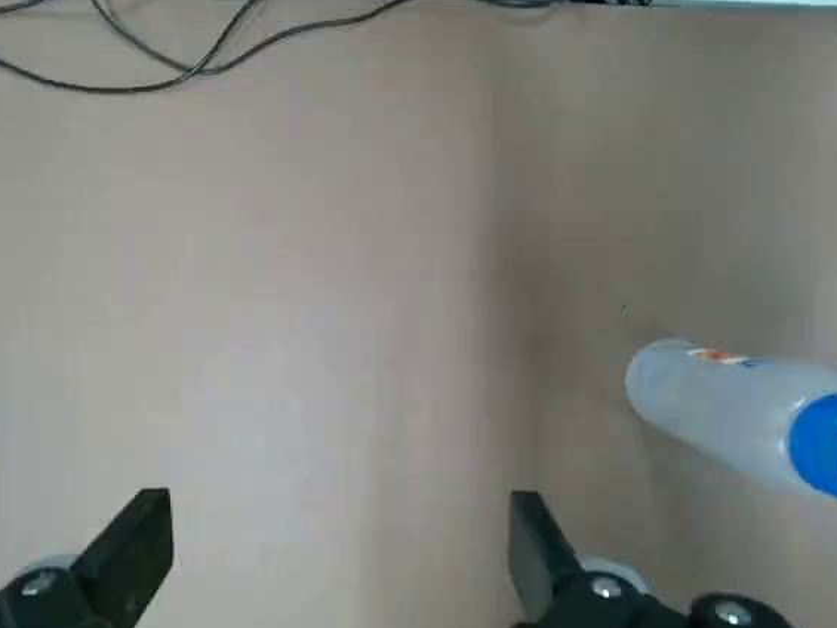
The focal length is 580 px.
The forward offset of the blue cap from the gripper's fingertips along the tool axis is 8 inches.
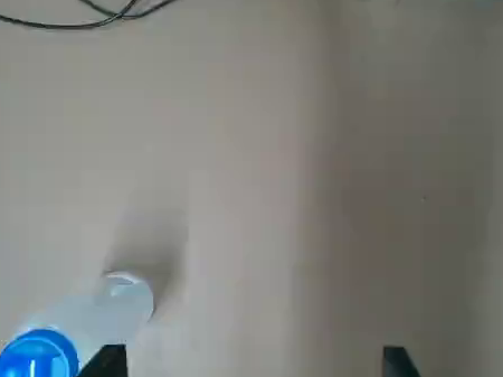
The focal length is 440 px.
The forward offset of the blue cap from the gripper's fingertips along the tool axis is 7 inches.
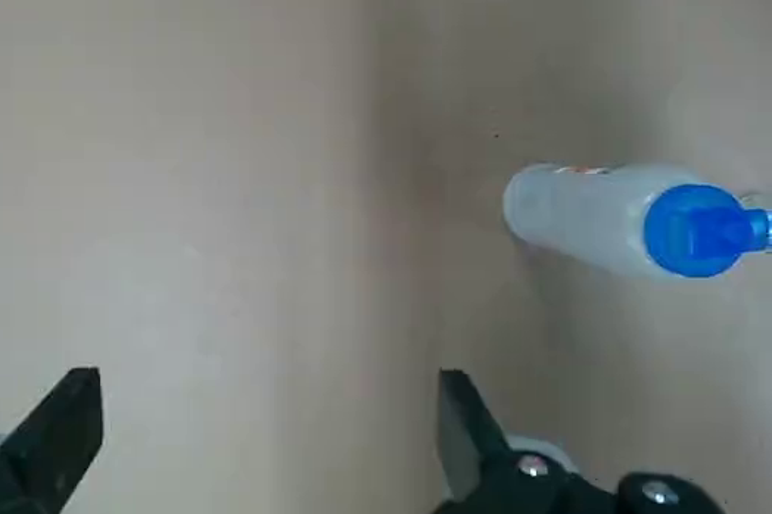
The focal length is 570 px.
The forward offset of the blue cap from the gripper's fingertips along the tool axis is 9 inches.
